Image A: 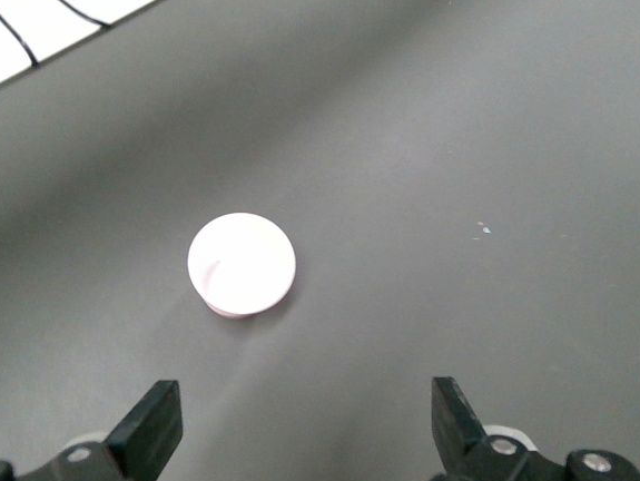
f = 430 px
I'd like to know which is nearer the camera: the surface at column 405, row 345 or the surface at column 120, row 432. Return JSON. {"answer": "surface at column 120, row 432"}
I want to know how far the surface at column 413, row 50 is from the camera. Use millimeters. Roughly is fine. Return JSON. {"answer_mm": 553}
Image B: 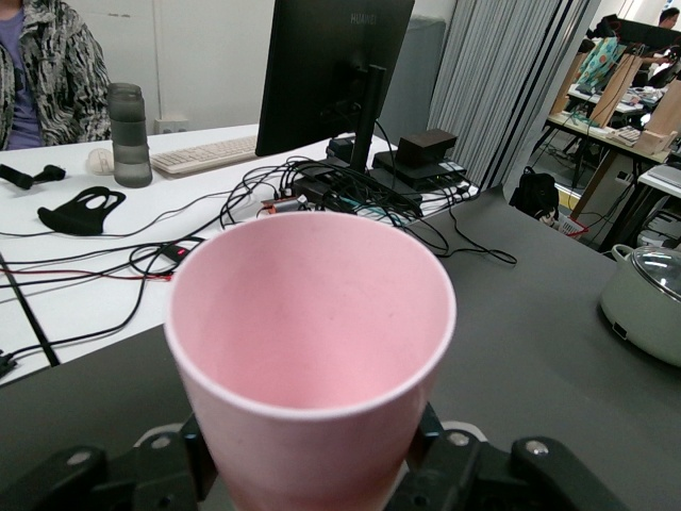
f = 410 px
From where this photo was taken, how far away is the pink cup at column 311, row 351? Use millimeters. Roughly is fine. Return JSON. {"answer_mm": 158}
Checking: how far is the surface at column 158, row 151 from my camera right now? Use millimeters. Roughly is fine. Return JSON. {"answer_mm": 1088}
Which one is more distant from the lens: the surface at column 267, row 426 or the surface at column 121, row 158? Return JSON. {"answer": "surface at column 121, row 158"}
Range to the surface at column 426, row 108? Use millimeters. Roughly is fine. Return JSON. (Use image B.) {"answer_mm": 2525}
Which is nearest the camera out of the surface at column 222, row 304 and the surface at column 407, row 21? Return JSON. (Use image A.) {"answer": "surface at column 222, row 304"}
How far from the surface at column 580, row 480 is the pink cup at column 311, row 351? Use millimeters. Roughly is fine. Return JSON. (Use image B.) {"answer_mm": 94}
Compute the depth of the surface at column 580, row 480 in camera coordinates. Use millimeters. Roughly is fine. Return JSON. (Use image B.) {"answer_mm": 93}
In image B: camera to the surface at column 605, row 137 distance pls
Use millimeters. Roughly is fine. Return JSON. {"answer_mm": 2216}
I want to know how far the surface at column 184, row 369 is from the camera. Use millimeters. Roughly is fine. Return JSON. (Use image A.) {"answer_mm": 356}
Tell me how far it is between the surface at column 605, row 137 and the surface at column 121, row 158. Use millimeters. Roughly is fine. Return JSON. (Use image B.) {"answer_mm": 2359}
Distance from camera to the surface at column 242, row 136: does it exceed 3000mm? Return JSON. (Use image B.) {"answer": false}
